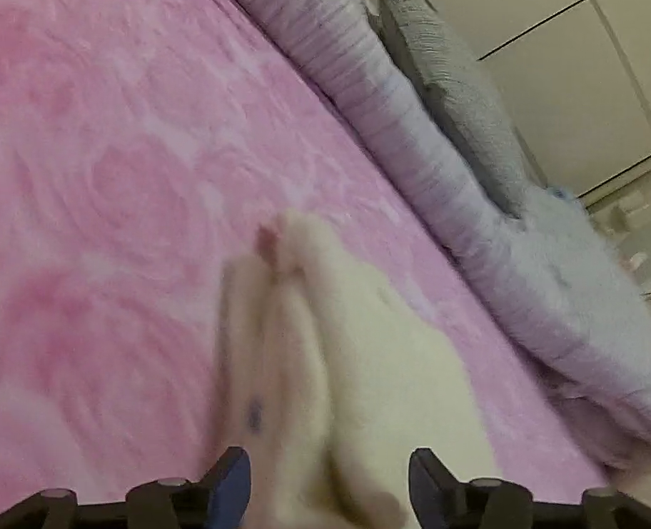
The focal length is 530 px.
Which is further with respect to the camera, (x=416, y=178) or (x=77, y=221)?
(x=416, y=178)

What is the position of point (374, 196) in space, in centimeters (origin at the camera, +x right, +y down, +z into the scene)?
(6.1, -8.6, 66.3)

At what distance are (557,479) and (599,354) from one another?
284mm

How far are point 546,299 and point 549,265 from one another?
7.31 inches

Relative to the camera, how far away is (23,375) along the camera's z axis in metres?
0.156

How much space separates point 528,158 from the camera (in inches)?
88.17

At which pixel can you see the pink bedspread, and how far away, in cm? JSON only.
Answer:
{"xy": [21, 125], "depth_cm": 22.0}

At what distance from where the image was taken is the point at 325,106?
69.4 cm

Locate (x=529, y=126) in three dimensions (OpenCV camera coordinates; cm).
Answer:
(88.0, -62.2, 215.7)

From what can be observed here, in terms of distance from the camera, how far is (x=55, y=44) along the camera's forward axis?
0.279 metres

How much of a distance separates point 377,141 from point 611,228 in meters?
1.799

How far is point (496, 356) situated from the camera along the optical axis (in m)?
0.791

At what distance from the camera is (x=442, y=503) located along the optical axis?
3.89 inches

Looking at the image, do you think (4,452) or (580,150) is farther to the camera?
(580,150)

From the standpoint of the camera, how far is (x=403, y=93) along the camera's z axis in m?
0.719

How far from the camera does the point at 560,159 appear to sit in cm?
222.8

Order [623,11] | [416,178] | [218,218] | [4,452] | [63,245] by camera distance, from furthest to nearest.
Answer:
1. [623,11]
2. [416,178]
3. [218,218]
4. [63,245]
5. [4,452]

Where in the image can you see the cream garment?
[342,375]

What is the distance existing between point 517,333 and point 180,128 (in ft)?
2.437
